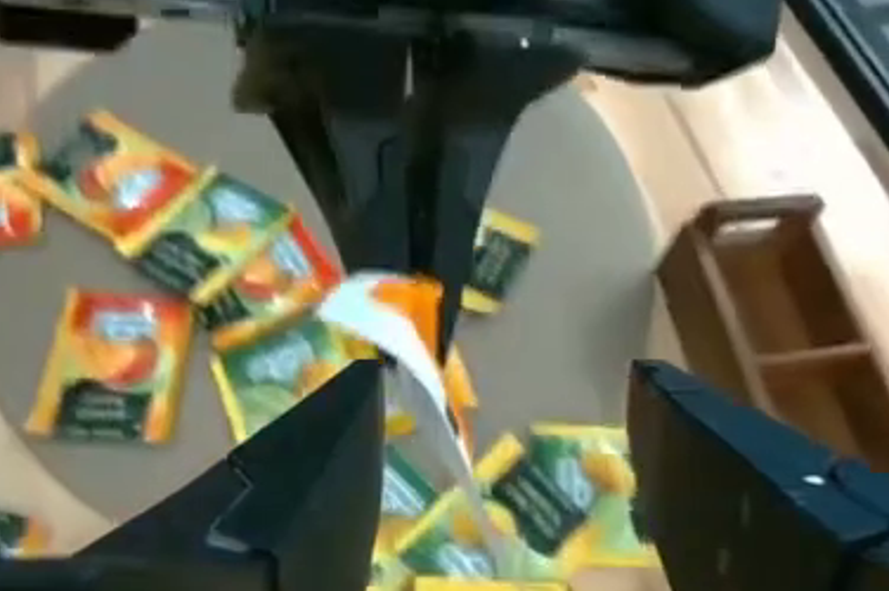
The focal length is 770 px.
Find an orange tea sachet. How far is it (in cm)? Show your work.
Location: (109, 388)
Edge pixels: (98, 438), (122, 294)
Size in the image = √((122 − 98)² + (438 − 294)²) = 146 px
Actual size ≈ 7.5 cm
Distance from the camera = focal length × actual size / size in the image = 770 × 7.5 / 146 = 39.6 cm
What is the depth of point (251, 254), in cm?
41.3
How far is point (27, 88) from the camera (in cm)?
46.3
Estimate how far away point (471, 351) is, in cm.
40.5
